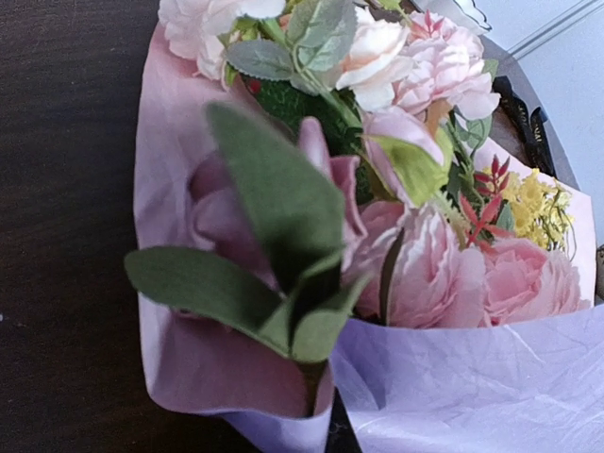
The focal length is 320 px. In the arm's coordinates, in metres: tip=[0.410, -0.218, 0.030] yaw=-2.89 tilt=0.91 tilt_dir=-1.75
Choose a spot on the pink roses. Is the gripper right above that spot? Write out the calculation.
Pink roses: at (425, 274)
Going straight down, the gripper lands at: (287, 393)
Error right in the picture ≈ 0.022 m
Error up in the picture ≈ 0.038 m
Picture right, in the arm's axes = (cos(yaw), sin(yaw)) = (cos(-2.89), sin(-2.89)) = (-0.969, -0.249)
Picture up, in the arm's axes = (-sin(yaw), cos(yaw)) = (0.249, -0.969)
Move = error right · picture right + error up · picture up = 0.022 · (-0.969, -0.249) + 0.038 · (0.249, -0.969) = (-0.012, -0.042) m
Target = tip + move = (0.410, -0.218) + (-0.012, -0.042) = (0.398, -0.260) m
Length of the move = √((-0.012)² + (-0.042)²) = 0.044 m
Lined up (within 0.02 m)? 0.044 ≥ 0.02, so no
